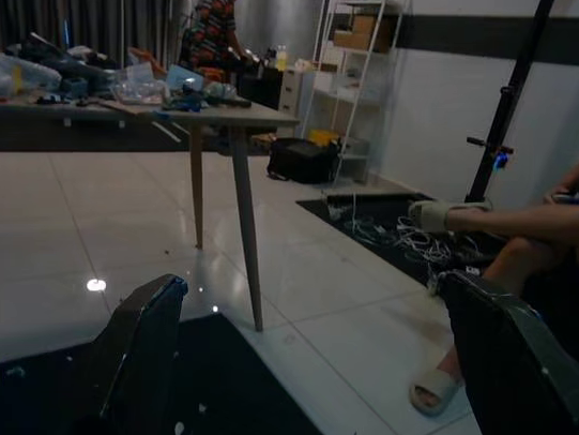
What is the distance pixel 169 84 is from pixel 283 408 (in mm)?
917

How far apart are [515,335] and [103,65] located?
1.444 metres

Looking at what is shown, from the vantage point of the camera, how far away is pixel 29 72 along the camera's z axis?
38.75 inches

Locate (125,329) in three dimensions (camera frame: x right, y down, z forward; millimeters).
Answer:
(-31, 21, 81)

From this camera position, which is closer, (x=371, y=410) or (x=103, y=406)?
(x=103, y=406)

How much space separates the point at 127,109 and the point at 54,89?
18.2cm

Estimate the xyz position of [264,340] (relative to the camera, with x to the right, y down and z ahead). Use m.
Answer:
(-0.079, 0.390, 1.382)

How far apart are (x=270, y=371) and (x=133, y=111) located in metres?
0.784

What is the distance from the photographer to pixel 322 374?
127.3cm

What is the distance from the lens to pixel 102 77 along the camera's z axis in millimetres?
1141

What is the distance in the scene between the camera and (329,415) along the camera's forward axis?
112.9cm

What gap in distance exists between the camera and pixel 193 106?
111.1cm

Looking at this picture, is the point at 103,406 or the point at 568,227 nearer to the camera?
the point at 103,406

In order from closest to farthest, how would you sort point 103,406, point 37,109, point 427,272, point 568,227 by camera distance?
point 103,406 < point 37,109 < point 568,227 < point 427,272

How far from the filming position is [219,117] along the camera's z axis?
3.573ft

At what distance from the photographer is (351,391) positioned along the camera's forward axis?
4.024 ft

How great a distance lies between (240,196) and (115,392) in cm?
124.4

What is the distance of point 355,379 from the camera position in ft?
4.176

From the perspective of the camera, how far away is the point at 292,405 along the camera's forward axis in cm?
113.4

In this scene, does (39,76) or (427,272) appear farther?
(427,272)

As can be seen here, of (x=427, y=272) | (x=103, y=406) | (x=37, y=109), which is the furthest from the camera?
(x=427, y=272)

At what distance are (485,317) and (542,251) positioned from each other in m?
1.303

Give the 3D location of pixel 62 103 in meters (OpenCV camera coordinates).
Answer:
(-0.506, -0.254, 0.970)
